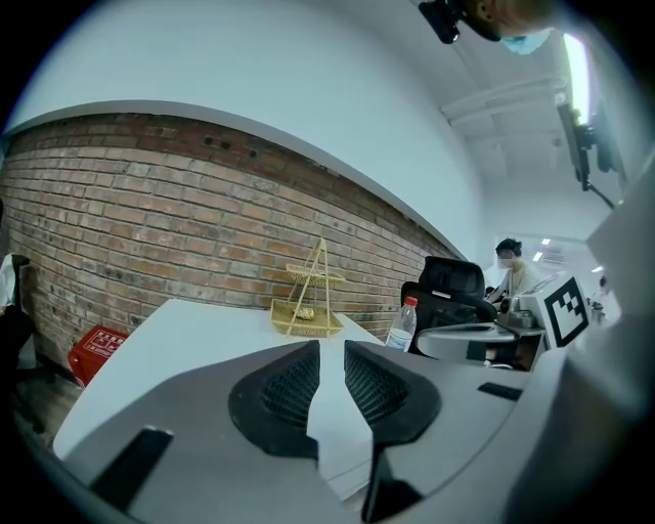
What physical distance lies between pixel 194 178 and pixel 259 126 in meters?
0.305

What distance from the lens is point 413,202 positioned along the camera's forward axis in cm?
82.9

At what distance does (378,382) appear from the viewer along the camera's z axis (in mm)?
74

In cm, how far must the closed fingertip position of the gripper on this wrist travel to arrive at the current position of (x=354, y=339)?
50.7

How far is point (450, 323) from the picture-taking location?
0.584 meters

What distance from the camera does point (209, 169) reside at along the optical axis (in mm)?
445

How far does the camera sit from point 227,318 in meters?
0.461

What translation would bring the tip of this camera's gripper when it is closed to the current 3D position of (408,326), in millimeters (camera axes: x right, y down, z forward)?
(196, 108, 250)

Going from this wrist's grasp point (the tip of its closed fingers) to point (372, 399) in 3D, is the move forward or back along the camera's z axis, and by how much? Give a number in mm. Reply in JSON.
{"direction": "back", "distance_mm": 35}

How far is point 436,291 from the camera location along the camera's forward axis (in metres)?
0.647

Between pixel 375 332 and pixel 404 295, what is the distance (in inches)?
13.94

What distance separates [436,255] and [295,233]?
52.41 inches

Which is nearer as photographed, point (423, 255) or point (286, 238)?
point (286, 238)

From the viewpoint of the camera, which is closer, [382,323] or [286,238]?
[286,238]

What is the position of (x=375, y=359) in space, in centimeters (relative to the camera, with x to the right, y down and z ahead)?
(2.7, 5.6, 8.2)

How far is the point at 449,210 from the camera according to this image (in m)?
1.110

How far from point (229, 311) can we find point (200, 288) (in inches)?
5.92

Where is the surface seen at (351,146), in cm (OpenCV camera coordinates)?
(9.4, -51.2, 57.4)

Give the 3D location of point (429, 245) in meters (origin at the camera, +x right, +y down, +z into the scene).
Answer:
(0.860, -0.171, 1.203)

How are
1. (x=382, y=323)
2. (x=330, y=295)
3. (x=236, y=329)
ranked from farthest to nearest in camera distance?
(x=382, y=323) > (x=330, y=295) > (x=236, y=329)

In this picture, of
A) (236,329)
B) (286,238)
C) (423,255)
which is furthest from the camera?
(423,255)

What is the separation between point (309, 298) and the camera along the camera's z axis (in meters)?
0.723

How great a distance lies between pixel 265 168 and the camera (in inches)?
21.56

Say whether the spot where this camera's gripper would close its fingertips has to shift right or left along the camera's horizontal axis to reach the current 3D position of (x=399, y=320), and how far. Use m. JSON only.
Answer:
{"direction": "right", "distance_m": 0.174}

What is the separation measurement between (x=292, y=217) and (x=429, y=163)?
1047 millimetres

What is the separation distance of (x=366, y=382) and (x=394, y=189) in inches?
33.84

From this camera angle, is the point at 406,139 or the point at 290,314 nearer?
the point at 290,314
